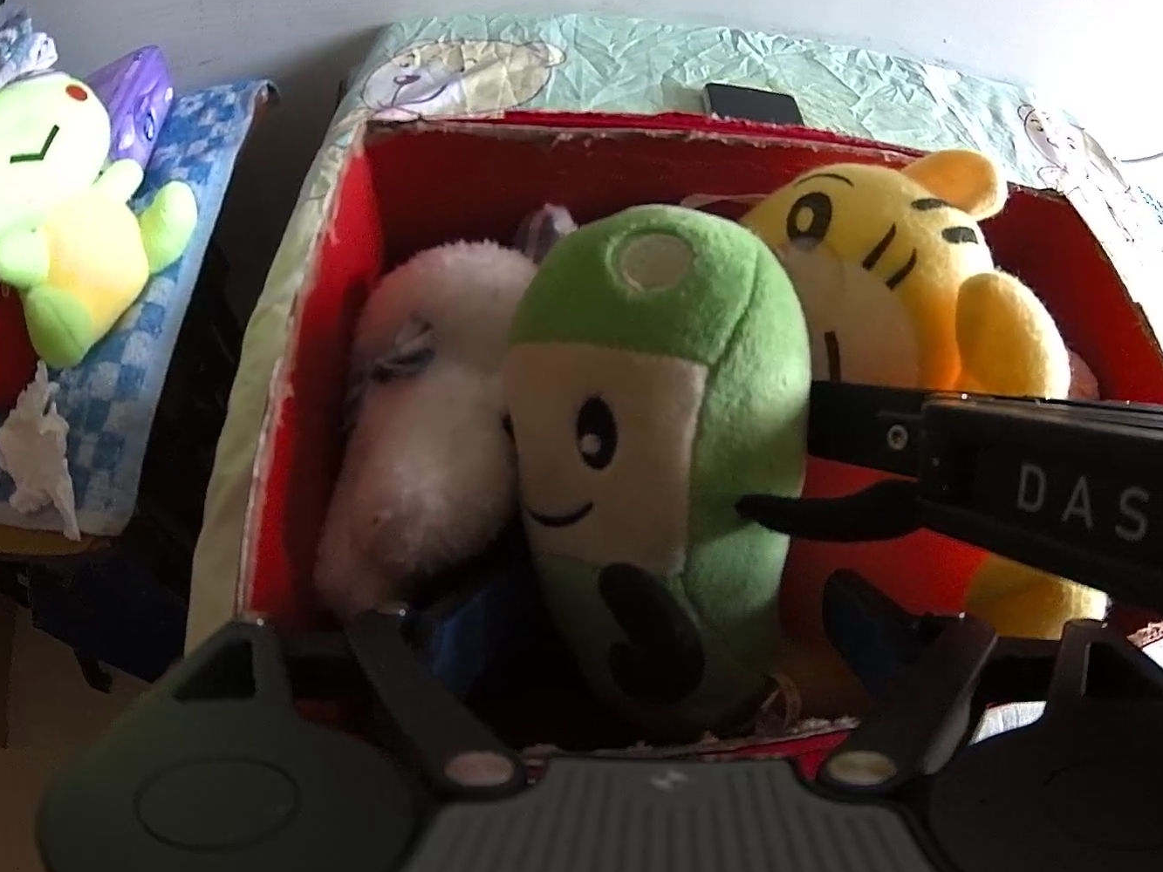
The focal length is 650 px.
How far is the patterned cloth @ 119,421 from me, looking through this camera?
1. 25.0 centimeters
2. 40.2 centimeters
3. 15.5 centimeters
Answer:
1
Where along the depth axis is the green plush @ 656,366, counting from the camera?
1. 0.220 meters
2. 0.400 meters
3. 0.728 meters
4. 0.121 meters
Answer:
4
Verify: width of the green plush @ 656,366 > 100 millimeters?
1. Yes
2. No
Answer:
2
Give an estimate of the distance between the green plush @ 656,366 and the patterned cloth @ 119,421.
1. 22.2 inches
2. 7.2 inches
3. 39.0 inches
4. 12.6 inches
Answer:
4
